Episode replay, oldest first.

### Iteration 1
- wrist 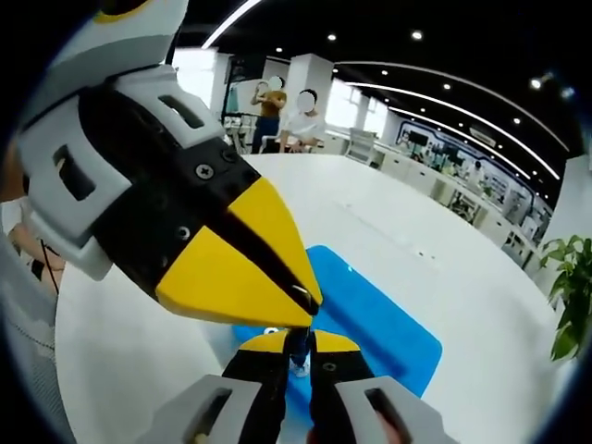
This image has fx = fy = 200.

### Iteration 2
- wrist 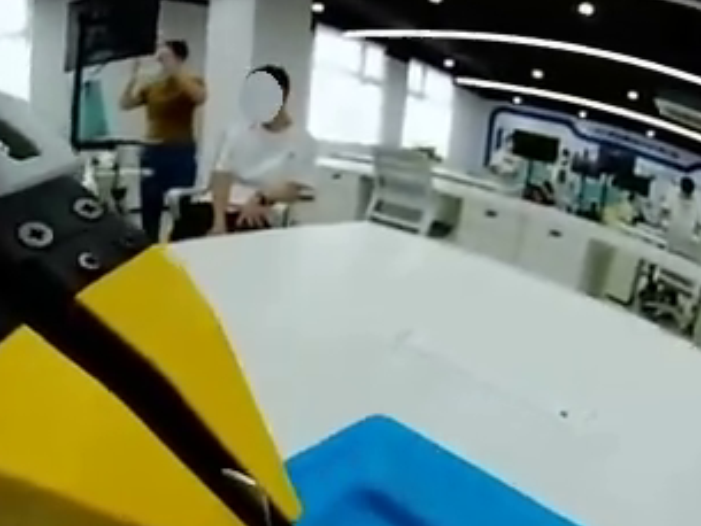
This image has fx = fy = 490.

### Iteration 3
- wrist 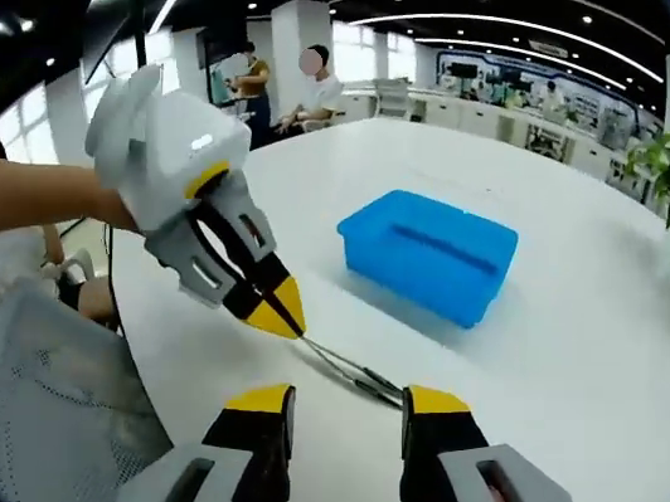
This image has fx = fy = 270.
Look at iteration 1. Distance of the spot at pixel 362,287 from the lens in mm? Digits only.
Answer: 181
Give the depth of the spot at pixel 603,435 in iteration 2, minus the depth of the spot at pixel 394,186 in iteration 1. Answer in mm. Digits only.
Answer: -312
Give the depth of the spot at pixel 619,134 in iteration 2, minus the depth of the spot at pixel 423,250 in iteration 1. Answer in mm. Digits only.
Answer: 4709
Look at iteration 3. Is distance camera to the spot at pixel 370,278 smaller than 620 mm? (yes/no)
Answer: Yes.
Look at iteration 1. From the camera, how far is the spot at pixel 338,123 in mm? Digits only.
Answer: 4549
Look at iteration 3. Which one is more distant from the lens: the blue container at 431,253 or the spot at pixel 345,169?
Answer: spot at pixel 345,169
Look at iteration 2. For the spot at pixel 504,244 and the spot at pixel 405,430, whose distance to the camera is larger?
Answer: spot at pixel 504,244
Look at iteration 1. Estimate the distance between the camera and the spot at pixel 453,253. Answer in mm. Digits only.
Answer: 365
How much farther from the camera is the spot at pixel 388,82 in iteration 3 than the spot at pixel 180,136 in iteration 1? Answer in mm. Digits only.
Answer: 2457
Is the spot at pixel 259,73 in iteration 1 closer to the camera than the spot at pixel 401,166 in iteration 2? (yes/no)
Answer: Yes.
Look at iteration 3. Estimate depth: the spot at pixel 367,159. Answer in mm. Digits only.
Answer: 610
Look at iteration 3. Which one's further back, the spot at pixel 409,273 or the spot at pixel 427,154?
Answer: spot at pixel 427,154
